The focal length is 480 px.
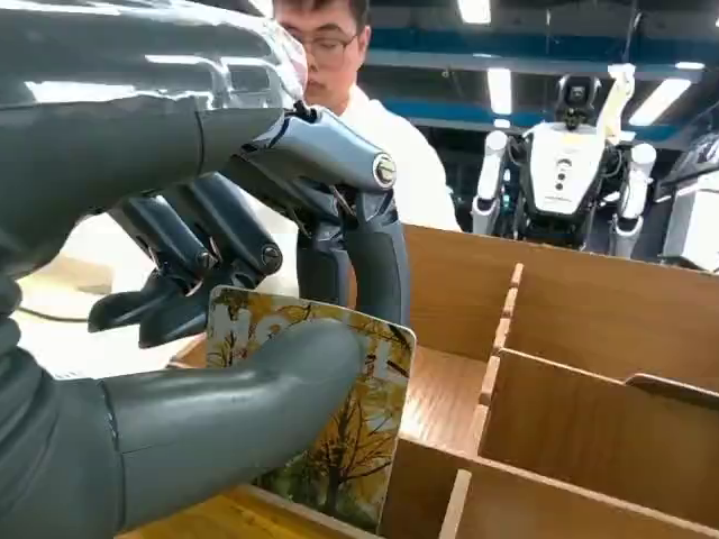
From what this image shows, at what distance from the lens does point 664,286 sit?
0.721ft

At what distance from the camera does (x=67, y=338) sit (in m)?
0.384

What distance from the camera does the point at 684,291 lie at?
217 mm

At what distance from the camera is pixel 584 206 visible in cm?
201.3

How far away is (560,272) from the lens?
232mm
